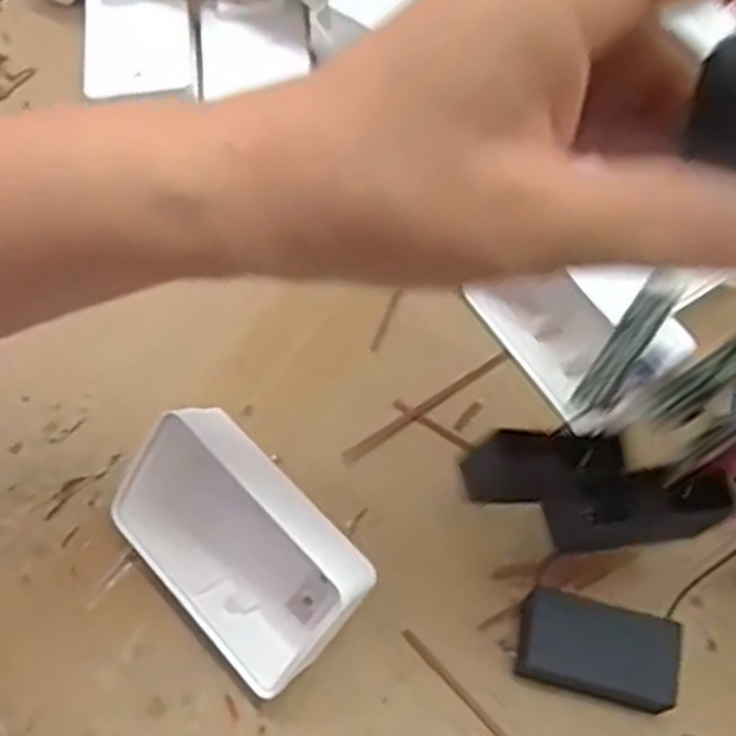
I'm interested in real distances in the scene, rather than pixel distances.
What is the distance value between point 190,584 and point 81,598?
0.043m

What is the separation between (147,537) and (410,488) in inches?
4.02

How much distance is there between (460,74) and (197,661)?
0.217m

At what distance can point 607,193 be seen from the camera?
7.11 inches

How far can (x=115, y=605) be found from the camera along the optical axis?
12.34 inches

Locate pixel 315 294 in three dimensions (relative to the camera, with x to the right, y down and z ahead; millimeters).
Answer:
(-24, -31, 387)

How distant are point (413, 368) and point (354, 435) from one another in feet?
0.133

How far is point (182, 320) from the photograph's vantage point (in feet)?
1.223

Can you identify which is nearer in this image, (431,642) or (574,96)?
(574,96)

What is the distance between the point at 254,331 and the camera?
0.379m

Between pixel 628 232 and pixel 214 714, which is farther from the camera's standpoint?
pixel 214 714

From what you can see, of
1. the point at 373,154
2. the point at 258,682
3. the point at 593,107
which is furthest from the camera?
the point at 258,682

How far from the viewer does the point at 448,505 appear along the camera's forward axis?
1.134 ft

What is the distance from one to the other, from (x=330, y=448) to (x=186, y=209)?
0.577 feet

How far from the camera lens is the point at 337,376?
37.3 cm

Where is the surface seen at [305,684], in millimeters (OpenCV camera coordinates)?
(-22, 108, 305)

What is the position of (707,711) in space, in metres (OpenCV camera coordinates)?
(0.112, 0.116, 0.316)

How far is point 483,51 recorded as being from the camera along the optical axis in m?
0.175

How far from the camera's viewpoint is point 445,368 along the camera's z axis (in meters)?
0.378

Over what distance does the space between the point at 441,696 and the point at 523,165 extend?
19.8 centimetres

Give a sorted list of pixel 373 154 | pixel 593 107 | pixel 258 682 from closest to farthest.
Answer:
pixel 373 154, pixel 593 107, pixel 258 682

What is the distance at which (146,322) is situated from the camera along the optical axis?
14.45 inches

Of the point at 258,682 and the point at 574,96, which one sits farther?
the point at 258,682
